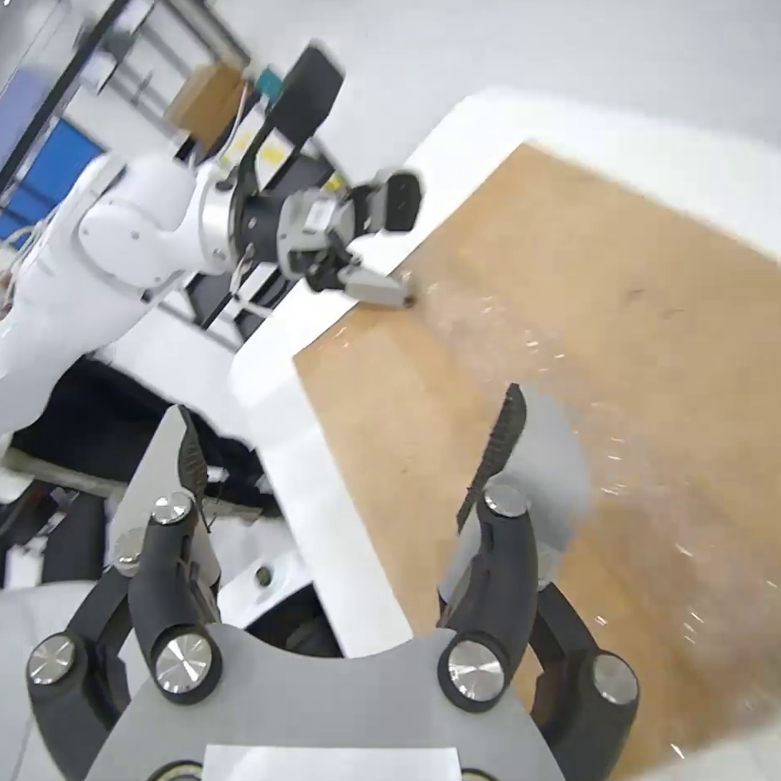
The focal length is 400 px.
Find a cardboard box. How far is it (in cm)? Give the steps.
Pixel: (202, 108)
Edge pixels: (188, 131), (233, 68)
Span in pixels = √((233 - 188)² + (131 - 68)²) = 77 px
Physical span ≈ 21.8 cm
Distance = focal length × physical span / span in pixels = 400 × 21.8 / 77 = 113.2 cm
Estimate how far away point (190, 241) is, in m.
0.321
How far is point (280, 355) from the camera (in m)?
0.613
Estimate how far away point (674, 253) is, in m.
0.188
